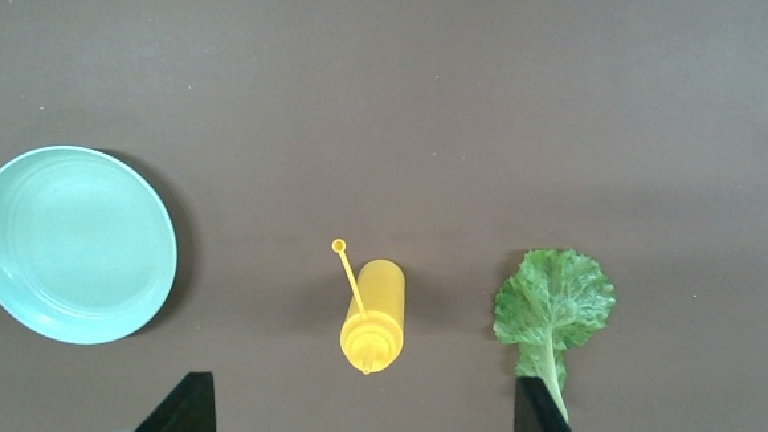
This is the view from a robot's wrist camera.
Q: If the green lettuce leaf and the yellow bottle at pixel (371, 331) swapped places, which way would the green lettuce leaf have to move across the image, right or left?
A: left
Q: If the camera turned away from the green lettuce leaf by mistake, from which edge of the view would the green lettuce leaf leave, right or left?
A: right
